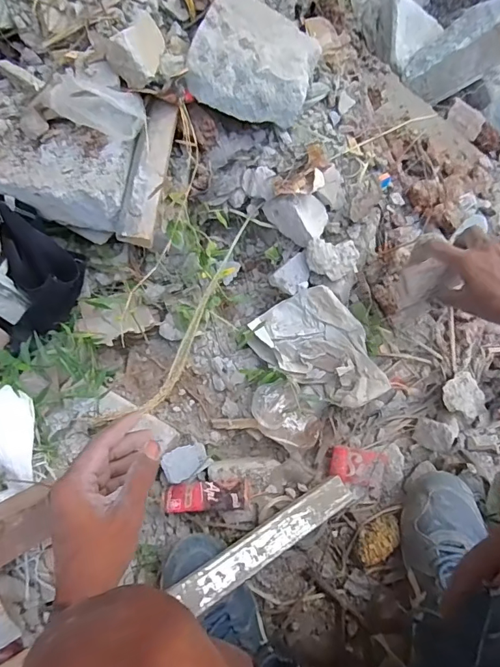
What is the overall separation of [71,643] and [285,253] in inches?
20.96

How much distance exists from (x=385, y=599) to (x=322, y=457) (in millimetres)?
181

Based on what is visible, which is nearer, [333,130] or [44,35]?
[44,35]

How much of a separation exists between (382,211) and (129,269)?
369 mm

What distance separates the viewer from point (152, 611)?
0.19 meters

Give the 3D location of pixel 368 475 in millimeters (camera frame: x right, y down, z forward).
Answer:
(154, 185, 585)

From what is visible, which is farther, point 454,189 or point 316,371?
point 454,189

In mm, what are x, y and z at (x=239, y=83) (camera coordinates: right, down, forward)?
(-13, -298, 537)

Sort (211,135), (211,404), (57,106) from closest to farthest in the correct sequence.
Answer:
(57,106), (211,135), (211,404)

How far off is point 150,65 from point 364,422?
50.6cm

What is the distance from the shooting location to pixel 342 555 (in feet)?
1.86

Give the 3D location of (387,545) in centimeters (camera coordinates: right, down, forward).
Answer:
(16.7, 25.7, 54.6)

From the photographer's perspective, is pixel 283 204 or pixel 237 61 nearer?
pixel 237 61

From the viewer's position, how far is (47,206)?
51.0 centimetres

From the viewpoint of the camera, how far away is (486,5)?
0.77 meters

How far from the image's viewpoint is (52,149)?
50.0 centimetres

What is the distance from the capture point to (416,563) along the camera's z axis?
52.3cm

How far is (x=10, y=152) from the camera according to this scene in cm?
50.0

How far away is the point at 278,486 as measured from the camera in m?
0.57

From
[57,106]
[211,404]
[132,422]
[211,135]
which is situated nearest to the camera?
[132,422]

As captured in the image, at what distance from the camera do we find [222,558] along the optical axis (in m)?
0.48

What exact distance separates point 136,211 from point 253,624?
18.77 inches

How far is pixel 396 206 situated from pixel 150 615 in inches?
24.00
